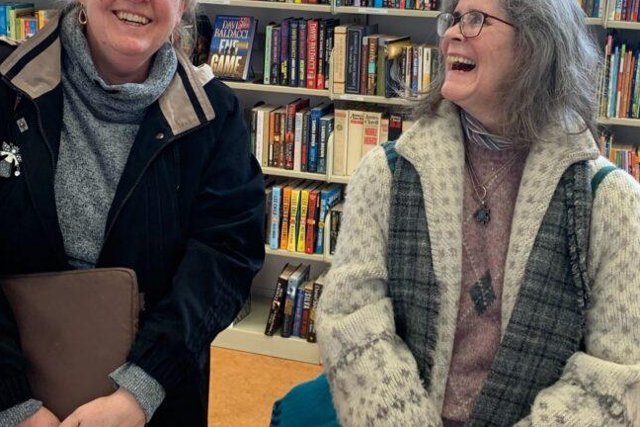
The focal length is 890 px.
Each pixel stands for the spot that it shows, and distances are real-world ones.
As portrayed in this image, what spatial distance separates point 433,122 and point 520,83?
162 mm

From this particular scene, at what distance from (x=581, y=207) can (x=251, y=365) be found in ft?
8.26

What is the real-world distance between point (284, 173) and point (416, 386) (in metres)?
2.38

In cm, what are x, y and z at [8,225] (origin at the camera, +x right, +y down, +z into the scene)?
(-51, 2, 147)

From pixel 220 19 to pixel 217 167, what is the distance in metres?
2.28

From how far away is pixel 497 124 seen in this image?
1471 mm

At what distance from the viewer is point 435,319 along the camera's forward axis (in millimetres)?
1404

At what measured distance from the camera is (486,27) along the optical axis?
1436mm

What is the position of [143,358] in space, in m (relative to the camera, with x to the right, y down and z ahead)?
(-0.29, 0.24, 1.47)

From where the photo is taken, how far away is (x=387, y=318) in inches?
56.1

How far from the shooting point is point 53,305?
1455 millimetres

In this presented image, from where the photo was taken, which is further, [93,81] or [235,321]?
[235,321]

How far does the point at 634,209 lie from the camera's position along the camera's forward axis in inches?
53.6

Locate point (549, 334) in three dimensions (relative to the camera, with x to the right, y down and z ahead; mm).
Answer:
(354, 186, 1366)

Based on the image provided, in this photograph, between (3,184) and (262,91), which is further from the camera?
(262,91)

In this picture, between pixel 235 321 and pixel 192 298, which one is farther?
pixel 235 321

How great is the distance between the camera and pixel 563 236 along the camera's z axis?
1.37 m

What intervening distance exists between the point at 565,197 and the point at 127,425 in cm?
80

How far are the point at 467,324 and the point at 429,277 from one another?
98mm

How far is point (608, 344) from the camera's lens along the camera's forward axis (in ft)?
4.40

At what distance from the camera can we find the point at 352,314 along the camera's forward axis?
142 centimetres
